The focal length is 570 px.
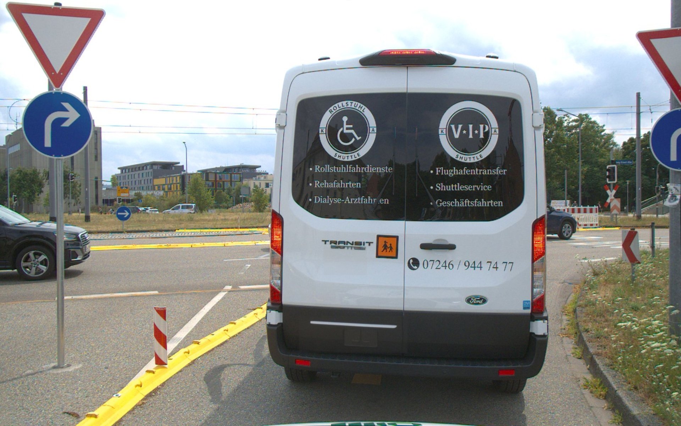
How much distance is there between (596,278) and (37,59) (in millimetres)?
8583

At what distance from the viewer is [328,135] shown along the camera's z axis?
3.94 meters

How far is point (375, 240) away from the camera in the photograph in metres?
3.84

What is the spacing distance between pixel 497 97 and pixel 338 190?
4.00 ft

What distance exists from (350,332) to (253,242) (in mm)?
15156

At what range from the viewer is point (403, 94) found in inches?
153

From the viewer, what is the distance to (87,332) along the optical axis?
6.77 metres

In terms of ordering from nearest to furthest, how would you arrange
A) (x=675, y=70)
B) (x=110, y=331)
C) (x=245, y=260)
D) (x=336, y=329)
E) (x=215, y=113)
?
(x=336, y=329) → (x=675, y=70) → (x=110, y=331) → (x=245, y=260) → (x=215, y=113)

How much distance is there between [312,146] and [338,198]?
15.3 inches

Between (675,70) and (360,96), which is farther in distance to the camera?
(675,70)

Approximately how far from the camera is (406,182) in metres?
3.88

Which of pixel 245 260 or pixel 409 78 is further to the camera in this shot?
pixel 245 260

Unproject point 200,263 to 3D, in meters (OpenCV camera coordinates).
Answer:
(-3.46, 1.22, 13.61)

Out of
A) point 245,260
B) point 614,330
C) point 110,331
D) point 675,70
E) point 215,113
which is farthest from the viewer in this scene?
point 215,113

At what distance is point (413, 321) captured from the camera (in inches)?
149

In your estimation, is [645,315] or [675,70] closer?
[675,70]

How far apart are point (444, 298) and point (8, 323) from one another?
6.13 meters

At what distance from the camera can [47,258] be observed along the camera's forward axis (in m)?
11.0

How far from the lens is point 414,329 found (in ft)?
11.8

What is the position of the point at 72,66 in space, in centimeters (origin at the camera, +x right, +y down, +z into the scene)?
(-252, -126, 527)

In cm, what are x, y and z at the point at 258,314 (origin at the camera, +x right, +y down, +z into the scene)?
(-114, 129, 742)

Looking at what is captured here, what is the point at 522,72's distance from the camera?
153 inches

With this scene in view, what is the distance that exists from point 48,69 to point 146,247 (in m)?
12.8
